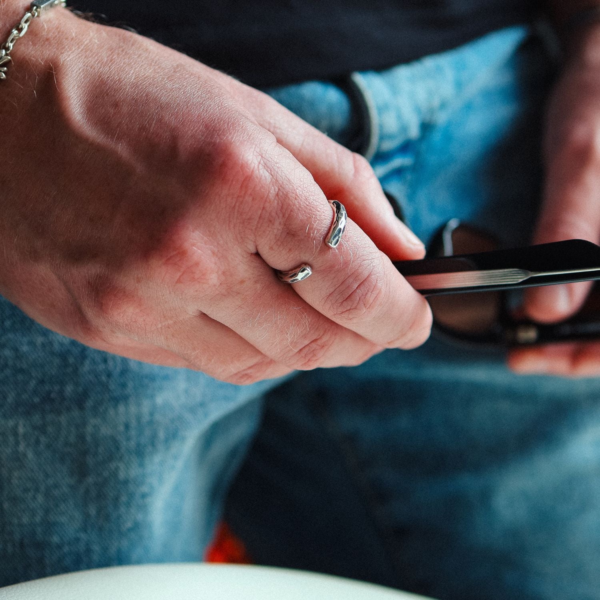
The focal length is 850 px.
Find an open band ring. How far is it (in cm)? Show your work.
Location: (329, 241)
Edges: (290, 283), (345, 212)
Span in the image = sqrt((345 - 290)**2 + (283 - 212)**2) = 90 px
Physical span ~ 2.1 cm
Depth = focal length * physical span / span in the image = 850 * 2.1 / 90 = 19.8 cm
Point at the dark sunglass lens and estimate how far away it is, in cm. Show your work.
Location: (467, 304)
Edges: (465, 333), (470, 226)
Span in the image = sqrt((470 - 465)**2 + (333 - 226)**2) = 107 px
Physical span ~ 4.0 cm
Depth = focal length * physical span / span in the image = 850 * 4.0 / 107 = 31.8 cm
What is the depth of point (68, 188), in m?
0.201
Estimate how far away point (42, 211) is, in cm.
20.5
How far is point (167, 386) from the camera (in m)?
0.270
